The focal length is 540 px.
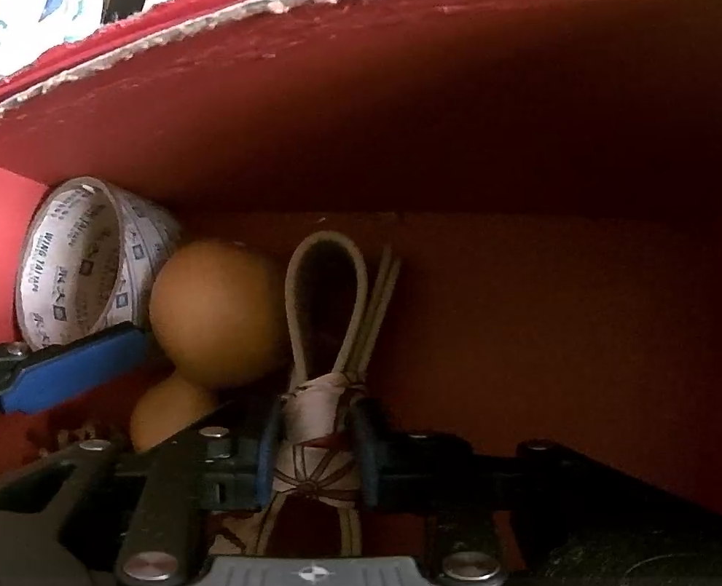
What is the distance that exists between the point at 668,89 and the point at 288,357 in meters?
0.140

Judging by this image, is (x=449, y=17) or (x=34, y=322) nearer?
(x=449, y=17)

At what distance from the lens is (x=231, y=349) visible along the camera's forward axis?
0.167 metres

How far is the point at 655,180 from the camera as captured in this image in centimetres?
12.7

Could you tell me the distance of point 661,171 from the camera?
12.1 centimetres

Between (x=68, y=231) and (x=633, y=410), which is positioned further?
(x=68, y=231)

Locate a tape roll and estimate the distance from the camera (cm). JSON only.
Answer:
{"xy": [75, 268], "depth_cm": 22.5}

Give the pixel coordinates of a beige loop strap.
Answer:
(298, 304)

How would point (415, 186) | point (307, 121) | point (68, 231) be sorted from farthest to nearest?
point (68, 231) > point (415, 186) > point (307, 121)

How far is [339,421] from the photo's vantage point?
0.424 feet

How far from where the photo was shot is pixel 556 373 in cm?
15.8

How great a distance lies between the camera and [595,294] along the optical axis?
15.7cm

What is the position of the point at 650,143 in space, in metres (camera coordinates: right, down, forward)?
(0.066, -0.033, 0.108)

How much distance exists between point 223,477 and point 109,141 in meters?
0.115

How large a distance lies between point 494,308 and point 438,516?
0.108 m

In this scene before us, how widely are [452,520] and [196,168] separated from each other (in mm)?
142

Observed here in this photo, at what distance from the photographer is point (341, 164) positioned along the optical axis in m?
0.154

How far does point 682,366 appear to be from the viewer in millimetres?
141

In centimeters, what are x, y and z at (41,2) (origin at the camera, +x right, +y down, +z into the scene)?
(-28.3, -26.2, 37.5)
